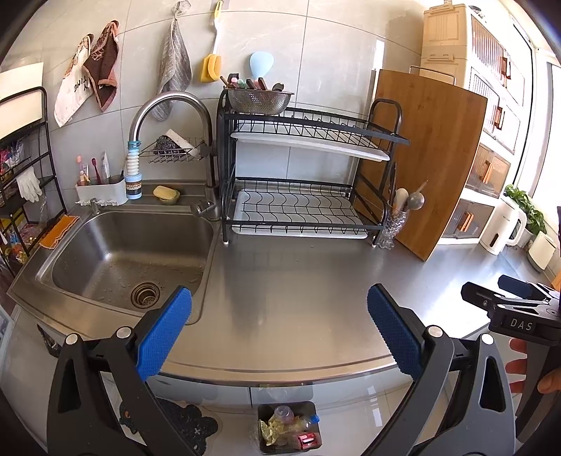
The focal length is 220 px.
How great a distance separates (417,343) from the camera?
0.061m

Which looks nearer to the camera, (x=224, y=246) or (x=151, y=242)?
(x=224, y=246)

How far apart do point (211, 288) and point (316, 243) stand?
292 mm

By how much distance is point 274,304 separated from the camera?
0.397 metres

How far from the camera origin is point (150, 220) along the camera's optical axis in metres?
0.644

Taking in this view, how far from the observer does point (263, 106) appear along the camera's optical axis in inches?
12.81

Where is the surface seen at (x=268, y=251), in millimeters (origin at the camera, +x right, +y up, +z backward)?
(-30, -62, -523)

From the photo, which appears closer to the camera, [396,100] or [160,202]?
[396,100]

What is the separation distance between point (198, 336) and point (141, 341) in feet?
1.004

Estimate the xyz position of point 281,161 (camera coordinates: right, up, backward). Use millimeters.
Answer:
(3, 210, -680)

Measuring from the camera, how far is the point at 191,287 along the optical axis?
2.171 feet

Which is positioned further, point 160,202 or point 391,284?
point 160,202

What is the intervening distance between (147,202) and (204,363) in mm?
596

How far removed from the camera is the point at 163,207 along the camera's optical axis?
0.651m

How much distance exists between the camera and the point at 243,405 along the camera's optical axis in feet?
1.909

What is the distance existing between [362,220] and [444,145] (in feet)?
1.124

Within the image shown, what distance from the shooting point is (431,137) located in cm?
43.0

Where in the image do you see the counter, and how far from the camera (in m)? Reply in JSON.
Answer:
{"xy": [298, 298], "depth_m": 0.415}
